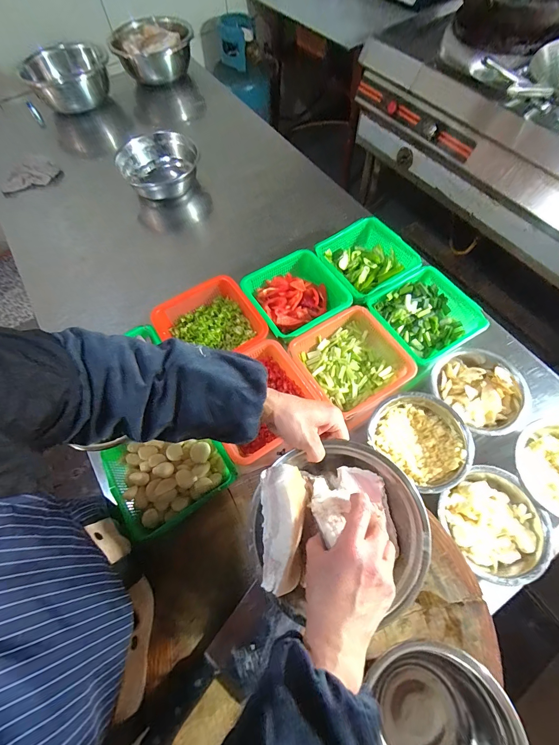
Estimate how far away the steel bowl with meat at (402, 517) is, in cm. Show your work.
Edge pixels: (381, 454), (381, 626)
Physical span ~ 19.8 cm
Apparent span = 626 - 454 = 172 px
Focal length ~ 320 px
Depth = focal length * physical span / apparent span = 320 * 19.8 / 172 = 36.8 cm
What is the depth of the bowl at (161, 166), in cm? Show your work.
Edge pixels: (114, 160), (198, 160)
Physical span ~ 22.1 cm
Apparent span = 198 - 114 = 84 px
Depth = focal length * physical span / apparent span = 320 * 22.1 / 84 = 84.2 cm
